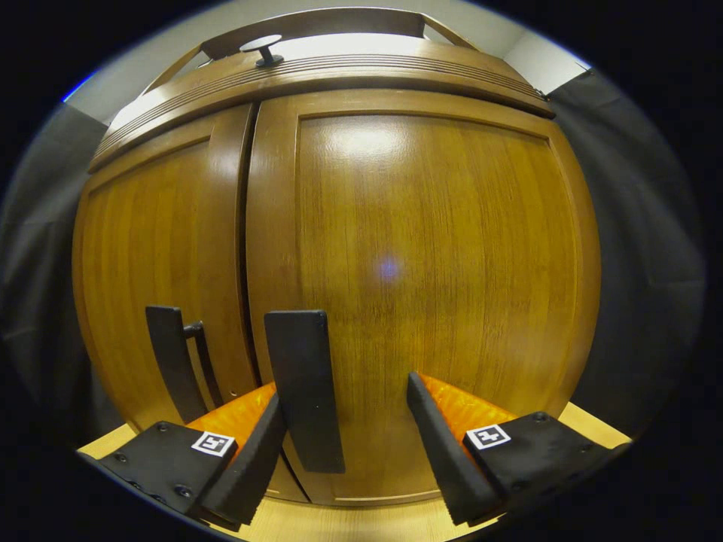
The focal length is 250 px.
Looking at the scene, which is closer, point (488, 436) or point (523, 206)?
point (488, 436)

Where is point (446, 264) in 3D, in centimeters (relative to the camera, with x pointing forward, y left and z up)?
(15.1, -5.6, 0.5)

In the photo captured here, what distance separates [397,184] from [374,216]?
0.030 metres

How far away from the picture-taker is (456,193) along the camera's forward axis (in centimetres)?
15.1

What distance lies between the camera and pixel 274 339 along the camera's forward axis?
0.115 metres

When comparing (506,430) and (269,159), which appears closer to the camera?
(506,430)

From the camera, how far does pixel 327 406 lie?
112 mm

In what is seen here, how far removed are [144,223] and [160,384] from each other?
18.2cm

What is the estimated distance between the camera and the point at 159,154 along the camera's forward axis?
0.491 ft

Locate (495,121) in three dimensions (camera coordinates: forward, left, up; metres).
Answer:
(0.150, -0.122, 0.150)

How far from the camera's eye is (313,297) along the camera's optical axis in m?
0.150

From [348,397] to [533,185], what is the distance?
237 millimetres

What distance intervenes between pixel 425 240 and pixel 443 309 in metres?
0.052

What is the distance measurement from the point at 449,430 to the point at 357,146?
0.650 ft

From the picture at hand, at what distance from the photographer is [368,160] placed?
5.94 inches

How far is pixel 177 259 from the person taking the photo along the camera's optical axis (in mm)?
152

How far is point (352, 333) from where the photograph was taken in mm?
151

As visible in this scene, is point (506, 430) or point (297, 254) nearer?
point (506, 430)

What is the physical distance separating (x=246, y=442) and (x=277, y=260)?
12.1cm

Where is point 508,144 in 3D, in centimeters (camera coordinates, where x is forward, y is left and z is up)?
(15.1, -12.8, 12.2)

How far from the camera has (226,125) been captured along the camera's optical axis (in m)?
0.151
